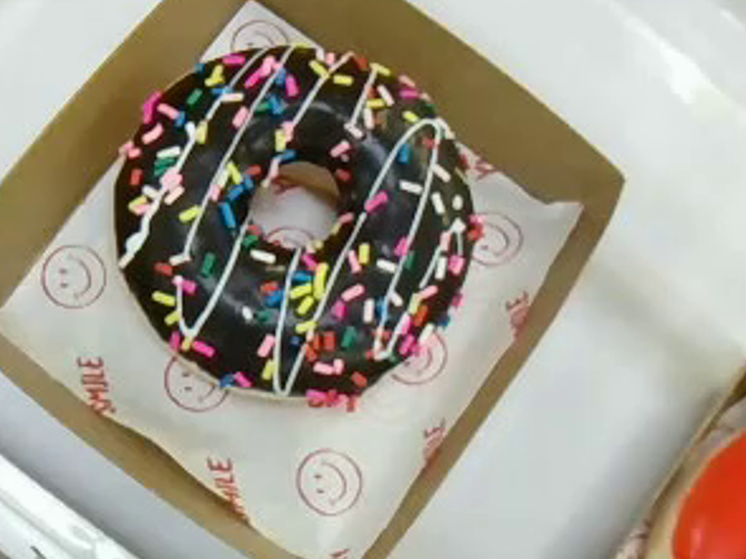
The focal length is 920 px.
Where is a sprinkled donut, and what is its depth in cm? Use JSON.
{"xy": [281, 319], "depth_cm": 21.5}
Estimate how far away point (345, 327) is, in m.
0.216
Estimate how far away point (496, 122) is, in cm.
25.2
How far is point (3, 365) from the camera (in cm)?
21.9
